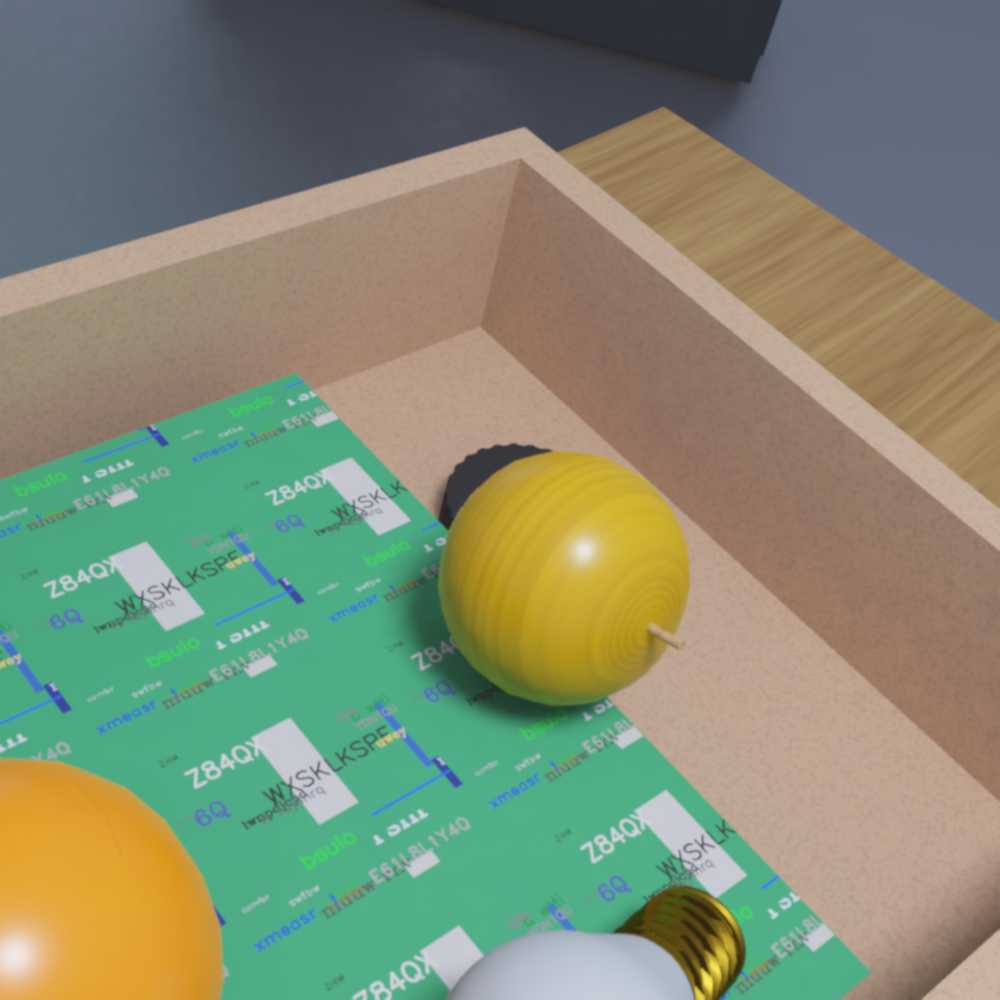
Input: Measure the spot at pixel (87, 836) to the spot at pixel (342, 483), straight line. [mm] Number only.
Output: 189
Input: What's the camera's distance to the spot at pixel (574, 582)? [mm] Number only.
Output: 352
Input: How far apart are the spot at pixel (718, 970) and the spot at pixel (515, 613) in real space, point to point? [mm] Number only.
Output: 91
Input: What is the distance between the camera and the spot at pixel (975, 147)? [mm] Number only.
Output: 2027
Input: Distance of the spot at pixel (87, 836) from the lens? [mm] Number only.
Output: 260
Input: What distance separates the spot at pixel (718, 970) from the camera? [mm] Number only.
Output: 324
